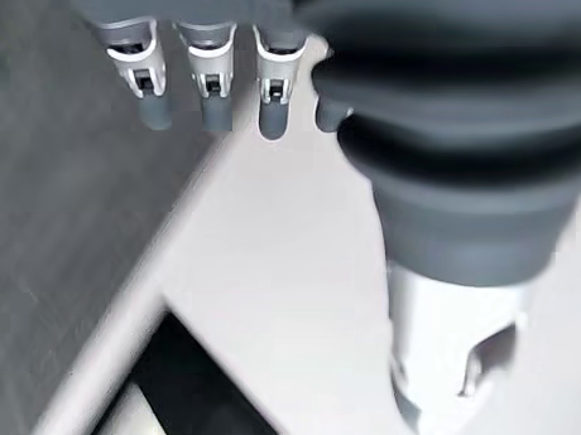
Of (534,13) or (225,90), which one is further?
(225,90)

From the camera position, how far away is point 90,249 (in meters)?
0.705

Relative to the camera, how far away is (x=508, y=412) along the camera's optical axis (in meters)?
0.329

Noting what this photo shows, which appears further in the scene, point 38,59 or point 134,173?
point 134,173

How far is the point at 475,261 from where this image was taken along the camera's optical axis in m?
0.056

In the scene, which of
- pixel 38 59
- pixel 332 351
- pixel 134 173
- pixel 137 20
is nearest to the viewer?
pixel 137 20

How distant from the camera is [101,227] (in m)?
0.704

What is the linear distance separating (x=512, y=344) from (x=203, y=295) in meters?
0.541

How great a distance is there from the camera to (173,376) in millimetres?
549

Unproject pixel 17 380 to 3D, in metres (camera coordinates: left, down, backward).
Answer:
(0.504, 0.300, -0.704)

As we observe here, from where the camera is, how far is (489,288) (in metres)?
0.058

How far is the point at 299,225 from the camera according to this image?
0.518 meters

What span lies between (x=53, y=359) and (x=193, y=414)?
0.404 meters

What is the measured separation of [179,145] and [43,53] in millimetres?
260

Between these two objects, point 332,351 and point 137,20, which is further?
point 332,351

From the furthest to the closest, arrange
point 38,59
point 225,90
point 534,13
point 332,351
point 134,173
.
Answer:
point 134,173 > point 38,59 > point 332,351 > point 225,90 > point 534,13

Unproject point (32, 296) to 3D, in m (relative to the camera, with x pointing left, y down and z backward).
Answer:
(0.450, 0.139, -0.666)

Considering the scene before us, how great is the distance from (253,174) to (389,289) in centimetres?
53.9

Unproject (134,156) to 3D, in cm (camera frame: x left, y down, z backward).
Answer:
(28.4, -10.9, -69.6)

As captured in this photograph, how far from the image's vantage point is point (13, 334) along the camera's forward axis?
2.193 ft

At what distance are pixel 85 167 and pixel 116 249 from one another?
17.5 centimetres

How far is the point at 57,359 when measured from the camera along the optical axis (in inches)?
29.41

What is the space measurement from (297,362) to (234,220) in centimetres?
23.3
